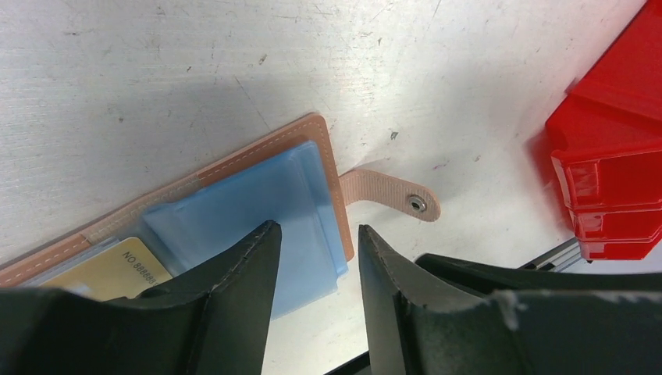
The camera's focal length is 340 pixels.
| side shift to align with the gold card | 0.07 metres to the left |
| depth at the gold card | 0.13 metres |
